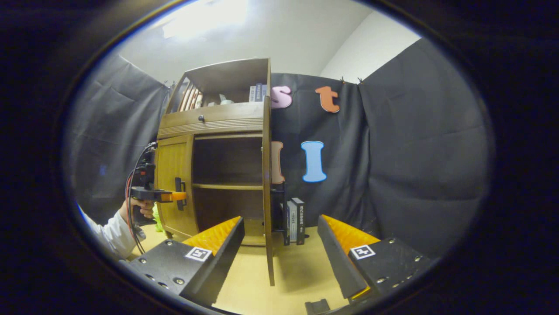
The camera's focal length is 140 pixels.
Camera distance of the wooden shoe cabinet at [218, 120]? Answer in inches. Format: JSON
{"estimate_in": 20.2}
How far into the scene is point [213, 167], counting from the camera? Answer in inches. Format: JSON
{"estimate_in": 32.7}
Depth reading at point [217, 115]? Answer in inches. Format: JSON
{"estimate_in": 20.3}
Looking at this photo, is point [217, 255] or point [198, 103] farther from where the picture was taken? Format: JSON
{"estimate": "point [198, 103]"}
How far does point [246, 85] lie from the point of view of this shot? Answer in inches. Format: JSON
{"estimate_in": 34.7}
